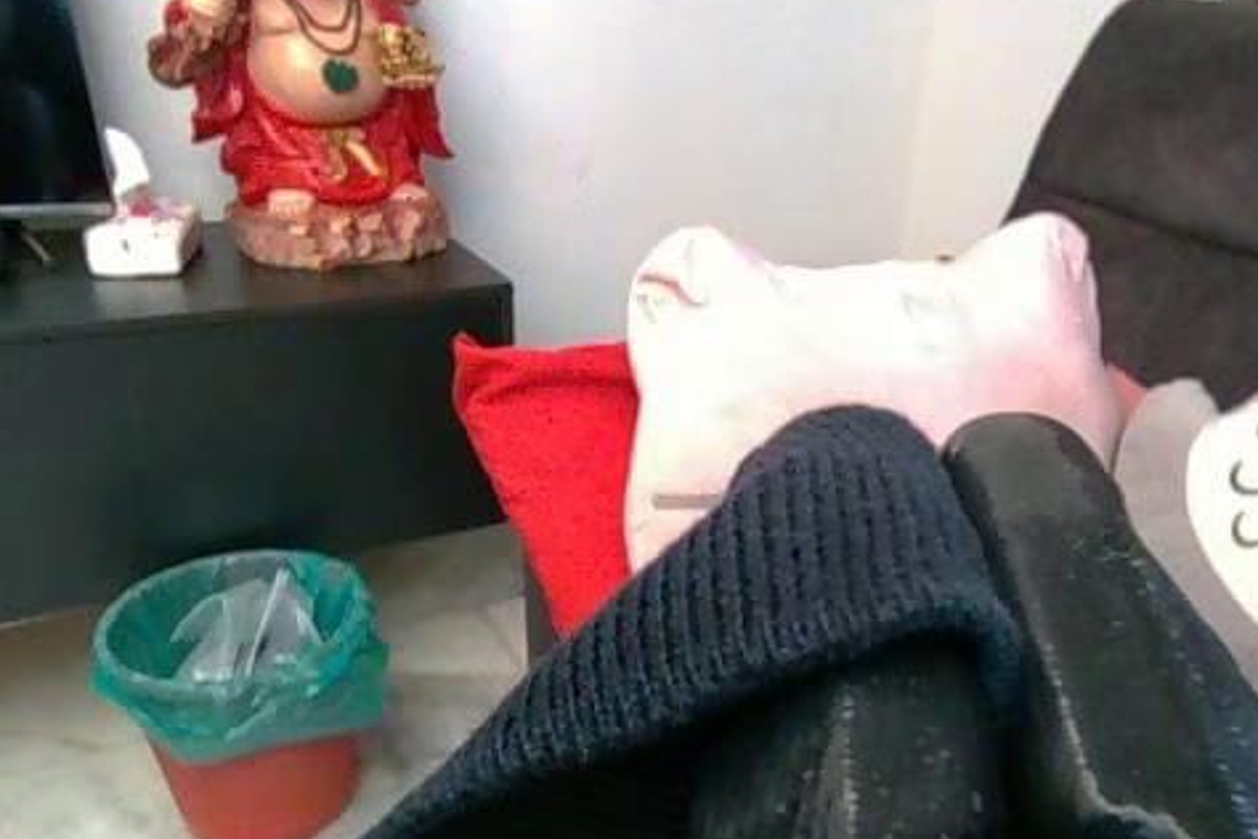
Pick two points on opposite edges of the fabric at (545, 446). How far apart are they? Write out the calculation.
True size ≈ 19.7 cm
Edges: (545, 351), (545, 601)
Apparent size = 601 − 351 = 250 px
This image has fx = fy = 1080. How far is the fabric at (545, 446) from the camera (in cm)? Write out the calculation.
Depth = focal length × true size ÷ apparent size = 1080 × 19.7 ÷ 250 = 85.1 cm
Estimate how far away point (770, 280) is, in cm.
76.1
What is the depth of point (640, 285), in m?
0.775
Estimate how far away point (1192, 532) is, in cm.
70.9
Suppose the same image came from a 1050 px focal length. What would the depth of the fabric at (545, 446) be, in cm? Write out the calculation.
Depth = focal length × true size ÷ apparent size = 1050 × 19.7 ÷ 250 = 82.7 cm
